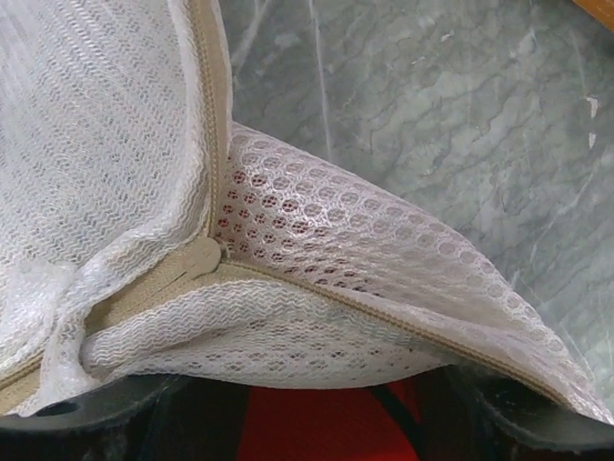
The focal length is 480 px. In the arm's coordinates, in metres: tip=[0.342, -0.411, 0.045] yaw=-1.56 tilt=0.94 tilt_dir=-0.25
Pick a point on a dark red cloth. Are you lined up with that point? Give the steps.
Dark red cloth: pixel (325, 458)
Going straight down, the gripper lands at: (333, 325)
Offset right in the picture ~ -0.003 m
Offset up in the picture ~ -0.040 m
Picture right, in the arm's axes = (cos(yaw), sin(yaw)) = (cos(-1.56), sin(-1.56)) = (0.011, -1.000)
Picture up, in the arm's axes = (-sin(yaw), cos(yaw)) = (1.000, 0.011)
Move = offset right * picture right + offset up * picture up = -0.003 * (0.011, -1.000) + (-0.040) * (1.000, 0.011) = (-0.040, 0.003) m
Target = tip + move = (0.342, -0.411) + (-0.040, 0.003) = (0.302, -0.408) m
Length of the move = sqrt((-0.040)**2 + 0.003**2) = 0.040 m
Lined up (within 0.02 m)? 0.040 >= 0.02, so no
